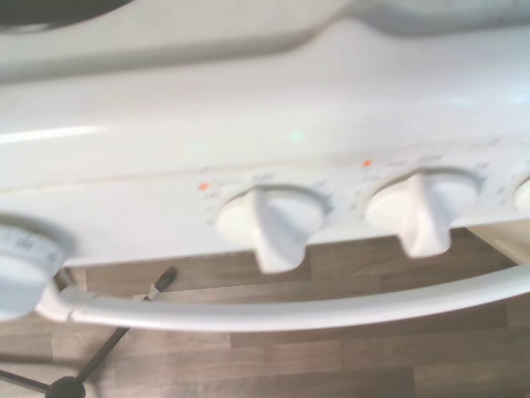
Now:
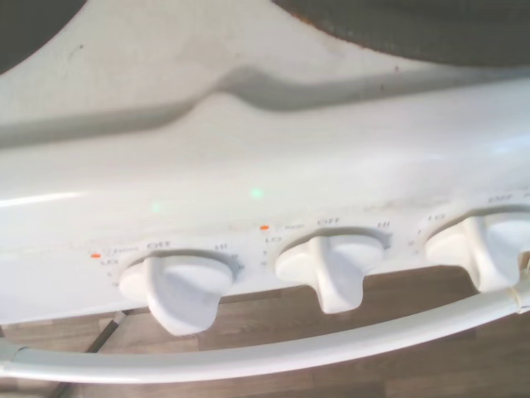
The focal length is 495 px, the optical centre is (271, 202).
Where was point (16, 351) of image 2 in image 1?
[92, 298]
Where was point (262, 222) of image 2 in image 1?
[367, 157]
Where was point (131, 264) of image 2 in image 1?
[231, 198]
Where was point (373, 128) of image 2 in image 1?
[495, 57]
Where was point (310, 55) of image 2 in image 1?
out of view
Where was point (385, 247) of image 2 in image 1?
[478, 192]
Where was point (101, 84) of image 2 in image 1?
[223, 14]
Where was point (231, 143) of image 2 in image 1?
[353, 69]
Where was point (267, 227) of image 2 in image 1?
[370, 163]
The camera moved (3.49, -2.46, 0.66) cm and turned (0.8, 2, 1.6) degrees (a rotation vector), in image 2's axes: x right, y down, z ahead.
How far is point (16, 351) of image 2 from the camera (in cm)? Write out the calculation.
Match in image 1: (92, 298)
Lens distortion: small
Without the rotation = (92, 298) rotated by (-0.8, -2, -1.6) degrees = (75, 312)
Shift in x = 75 - 16 = 59 px
Pixels from centre = 75 - 271 = -196 px
Depth = (focal length * move right - pixels from centre * move ahead) / shift = (495 * 3.49 - (-196) * 0.66) / 59 = (1727.55 - (-129.36)) / 59 = 1856.91 / 59 = 31.5 cm
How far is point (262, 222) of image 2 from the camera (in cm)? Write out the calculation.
Match in image 1: (367, 157)
Lens distortion: small
Without the rotation = (367, 157) rotated by (-0.8, -2, -1.6) degrees = (348, 162)
Shift in x = 348 - 262 = 86 px
Pixels from centre = 348 - 271 = 77 px
Depth = (focal length * move right - pixels from centre * move ahead) / shift = (495 * 3.49 - 77 * 0.66) / 86 = (1727.55 - 50.82) / 86 = 1676.73 / 86 = 19.5 cm
